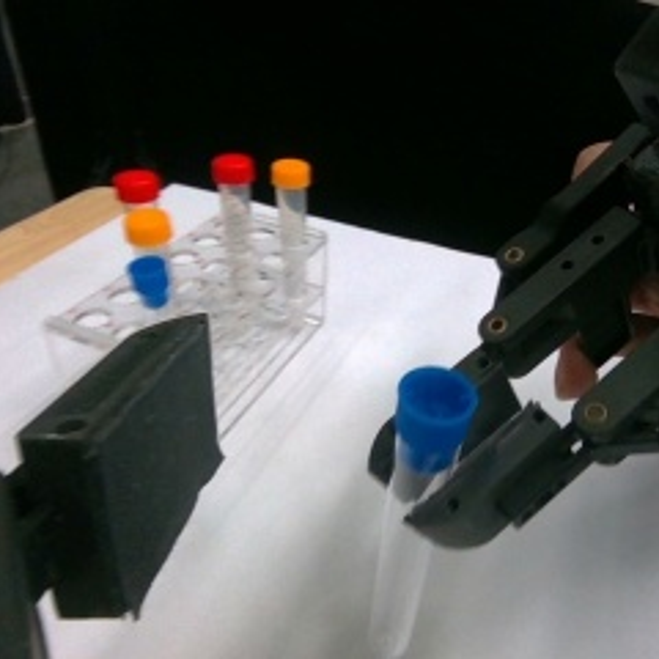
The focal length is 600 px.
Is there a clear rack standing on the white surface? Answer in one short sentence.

Yes, a clear rack is standing on the white surface.

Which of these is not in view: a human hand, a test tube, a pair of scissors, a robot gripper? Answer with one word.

Scissors

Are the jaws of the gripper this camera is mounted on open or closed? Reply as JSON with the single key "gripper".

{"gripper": "open"}

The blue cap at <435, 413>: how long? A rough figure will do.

~1 inch.

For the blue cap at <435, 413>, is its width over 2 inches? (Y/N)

N.

